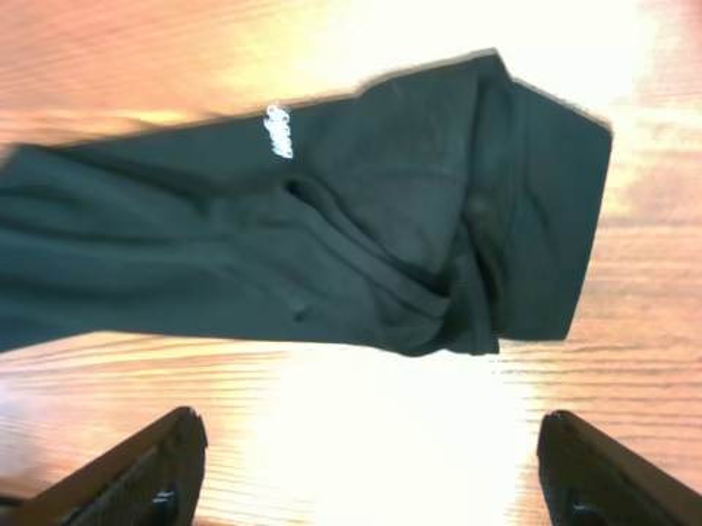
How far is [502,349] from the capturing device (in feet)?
1.141

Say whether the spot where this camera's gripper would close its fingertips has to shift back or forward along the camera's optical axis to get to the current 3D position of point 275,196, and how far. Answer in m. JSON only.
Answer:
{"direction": "forward", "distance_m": 0.237}

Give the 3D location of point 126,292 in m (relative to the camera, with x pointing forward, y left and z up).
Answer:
(0.408, 0.189, -0.025)

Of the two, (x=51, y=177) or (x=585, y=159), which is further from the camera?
(x=51, y=177)

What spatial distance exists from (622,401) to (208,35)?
408 mm

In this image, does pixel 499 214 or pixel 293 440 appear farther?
pixel 293 440

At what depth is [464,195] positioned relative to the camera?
1.088ft

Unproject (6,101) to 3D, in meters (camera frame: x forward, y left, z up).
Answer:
(0.413, 0.294, 0.138)

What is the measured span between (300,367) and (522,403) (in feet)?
0.575

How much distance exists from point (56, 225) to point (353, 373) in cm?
28.3

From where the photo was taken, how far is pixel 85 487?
6.3 centimetres

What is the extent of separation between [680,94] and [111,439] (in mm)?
534

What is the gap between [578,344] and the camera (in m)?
0.333

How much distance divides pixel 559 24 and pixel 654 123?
9.0 cm

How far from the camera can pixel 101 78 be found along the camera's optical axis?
0.388 meters

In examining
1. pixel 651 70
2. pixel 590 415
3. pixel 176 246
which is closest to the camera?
pixel 651 70

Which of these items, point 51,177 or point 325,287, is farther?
point 51,177

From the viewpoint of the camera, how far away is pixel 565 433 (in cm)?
8.2

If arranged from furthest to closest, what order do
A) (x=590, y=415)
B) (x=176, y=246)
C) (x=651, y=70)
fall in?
(x=176, y=246)
(x=590, y=415)
(x=651, y=70)

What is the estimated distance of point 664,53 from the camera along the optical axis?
0.955ft

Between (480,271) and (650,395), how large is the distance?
0.494 feet

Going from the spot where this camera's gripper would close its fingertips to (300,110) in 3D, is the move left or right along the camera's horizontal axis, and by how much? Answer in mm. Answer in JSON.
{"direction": "left", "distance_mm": 41}

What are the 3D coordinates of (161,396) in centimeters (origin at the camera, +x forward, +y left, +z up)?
(42.6, 16.7, -11.8)

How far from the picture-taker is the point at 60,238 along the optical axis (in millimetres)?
411

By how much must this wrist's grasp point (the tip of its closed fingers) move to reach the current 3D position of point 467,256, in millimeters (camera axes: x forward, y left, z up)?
(231, -77, 39)

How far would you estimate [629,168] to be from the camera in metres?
0.307

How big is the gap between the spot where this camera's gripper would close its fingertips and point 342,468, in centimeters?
33.1
